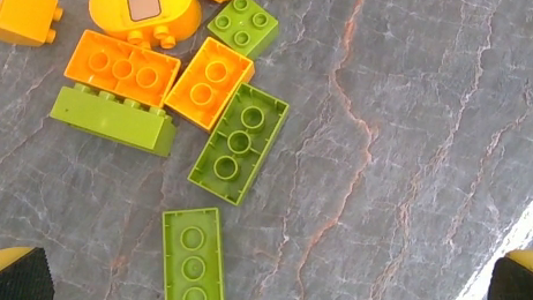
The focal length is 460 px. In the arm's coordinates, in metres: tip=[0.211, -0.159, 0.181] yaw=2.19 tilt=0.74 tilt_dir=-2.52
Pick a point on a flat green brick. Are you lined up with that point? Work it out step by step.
Flat green brick: at (194, 269)
Going straight down, the gripper lands at: (276, 247)
Error right in the image ≈ -0.045 m
Error up in the image ≈ -0.012 m
Image right, in the arm's axes = (cos(yaw), sin(yaw)) = (cos(2.19), sin(2.19)) = (-0.580, 0.814)
Image up, in the arm's axes = (-sin(yaw), cos(yaw)) = (-0.814, -0.580)
Move = error right * image right + error up * image up = -0.045 * (-0.580, 0.814) + (-0.012) * (-0.814, -0.580) = (0.036, -0.030) m
New position = tip + move = (0.211, -0.159) + (0.036, -0.030) = (0.247, -0.189) m
Distance to move = sqrt(0.036^2 + (-0.030)^2) = 0.047 m
Lined up (within 0.02 m)? 0.047 >= 0.02, so no
